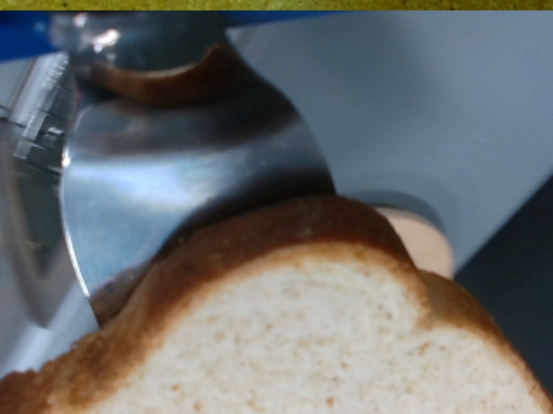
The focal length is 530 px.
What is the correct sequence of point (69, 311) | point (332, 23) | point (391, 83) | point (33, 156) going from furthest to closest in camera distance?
point (33, 156), point (69, 311), point (391, 83), point (332, 23)

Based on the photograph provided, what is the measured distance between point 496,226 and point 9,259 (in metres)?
0.25

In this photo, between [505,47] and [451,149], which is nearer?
[505,47]

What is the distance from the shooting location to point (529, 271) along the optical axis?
42.2 cm

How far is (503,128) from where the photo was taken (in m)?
0.24

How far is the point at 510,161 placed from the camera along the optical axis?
260 millimetres

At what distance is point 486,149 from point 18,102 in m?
0.28

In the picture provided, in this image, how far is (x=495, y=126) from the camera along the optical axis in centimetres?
24.2

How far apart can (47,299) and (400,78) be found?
184 millimetres

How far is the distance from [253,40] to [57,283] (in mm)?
143

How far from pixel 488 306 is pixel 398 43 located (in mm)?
306

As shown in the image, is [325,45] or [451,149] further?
[451,149]

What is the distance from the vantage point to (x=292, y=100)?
0.20 meters

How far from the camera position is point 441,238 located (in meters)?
0.25

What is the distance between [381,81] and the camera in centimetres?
21.0

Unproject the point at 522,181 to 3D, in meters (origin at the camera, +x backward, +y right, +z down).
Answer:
(-0.273, 0.122, -0.012)

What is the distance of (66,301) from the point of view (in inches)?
9.28

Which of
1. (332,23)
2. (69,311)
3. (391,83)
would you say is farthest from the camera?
(69,311)

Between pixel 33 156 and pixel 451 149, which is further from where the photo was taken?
pixel 33 156

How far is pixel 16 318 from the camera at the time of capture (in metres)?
0.25

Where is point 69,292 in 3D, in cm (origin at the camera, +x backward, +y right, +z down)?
(-23.6, -9.5, 3.9)

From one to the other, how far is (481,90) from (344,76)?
66 millimetres

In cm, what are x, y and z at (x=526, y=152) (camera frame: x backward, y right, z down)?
(-26.0, 11.8, -2.5)
